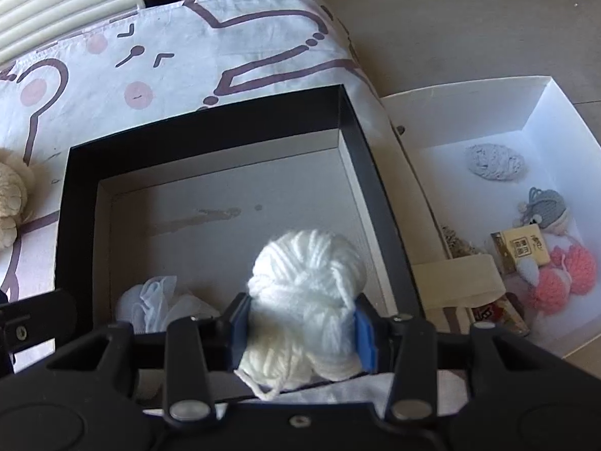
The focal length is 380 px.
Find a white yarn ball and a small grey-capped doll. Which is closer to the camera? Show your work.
White yarn ball: at (305, 283), depth ≈ 12.9 cm
Small grey-capped doll: at (545, 207), depth ≈ 40.6 cm
Comparison: 12.9 < 40.6
Closer to the camera: white yarn ball
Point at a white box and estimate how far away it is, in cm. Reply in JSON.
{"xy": [526, 113], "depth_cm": 46.2}
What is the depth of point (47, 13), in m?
0.362
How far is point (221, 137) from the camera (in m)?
0.258
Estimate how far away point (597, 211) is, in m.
0.368
